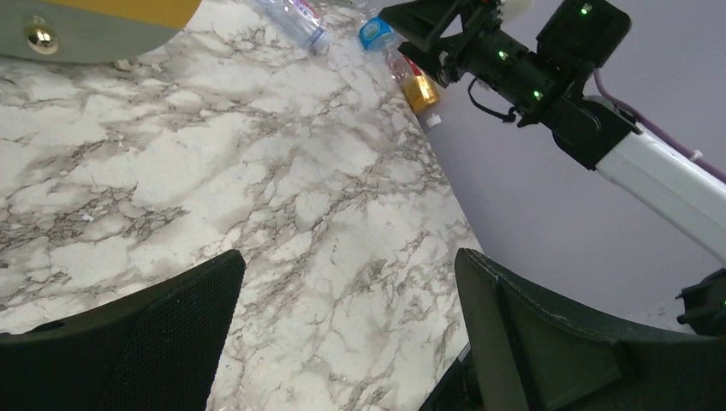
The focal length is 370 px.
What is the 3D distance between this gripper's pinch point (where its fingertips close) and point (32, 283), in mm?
311

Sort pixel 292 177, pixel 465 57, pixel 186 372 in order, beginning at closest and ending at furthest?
pixel 186 372
pixel 465 57
pixel 292 177

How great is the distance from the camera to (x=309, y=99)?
607 millimetres

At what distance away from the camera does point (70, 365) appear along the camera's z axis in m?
0.06

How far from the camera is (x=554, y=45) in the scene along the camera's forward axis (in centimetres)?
36.9

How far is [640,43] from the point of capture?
0.59 m

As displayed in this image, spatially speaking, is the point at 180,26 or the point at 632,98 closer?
the point at 180,26

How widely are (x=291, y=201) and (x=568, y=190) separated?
1.772 ft

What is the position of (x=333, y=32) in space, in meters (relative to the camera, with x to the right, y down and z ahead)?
(-0.064, -0.348, 0.722)

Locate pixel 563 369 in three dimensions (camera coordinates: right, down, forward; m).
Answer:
(0.038, 0.031, 0.071)

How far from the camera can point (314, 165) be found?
563 mm

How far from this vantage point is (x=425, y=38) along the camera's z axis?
1.310ft

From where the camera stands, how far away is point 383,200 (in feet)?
2.12

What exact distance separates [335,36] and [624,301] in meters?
0.77

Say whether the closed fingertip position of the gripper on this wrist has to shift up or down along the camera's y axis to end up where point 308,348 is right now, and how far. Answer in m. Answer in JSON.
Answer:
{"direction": "down", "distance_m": 0.149}

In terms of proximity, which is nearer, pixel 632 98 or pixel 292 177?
pixel 292 177

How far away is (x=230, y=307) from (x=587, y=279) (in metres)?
0.80

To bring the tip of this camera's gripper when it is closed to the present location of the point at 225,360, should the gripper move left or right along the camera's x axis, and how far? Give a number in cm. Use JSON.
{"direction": "left", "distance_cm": 13.8}

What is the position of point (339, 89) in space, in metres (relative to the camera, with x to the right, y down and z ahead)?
(-0.049, -0.219, 0.671)

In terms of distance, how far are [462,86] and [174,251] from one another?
0.65 metres

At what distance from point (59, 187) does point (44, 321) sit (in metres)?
0.12

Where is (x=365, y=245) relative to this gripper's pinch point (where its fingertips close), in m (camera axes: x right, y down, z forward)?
(0.007, 0.036, 0.430)

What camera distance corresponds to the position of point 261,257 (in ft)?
1.48

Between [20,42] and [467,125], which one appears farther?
[467,125]

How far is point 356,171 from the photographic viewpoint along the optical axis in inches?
24.60

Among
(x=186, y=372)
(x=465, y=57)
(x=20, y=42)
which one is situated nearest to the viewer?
(x=186, y=372)

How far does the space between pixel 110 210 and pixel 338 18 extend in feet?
1.92
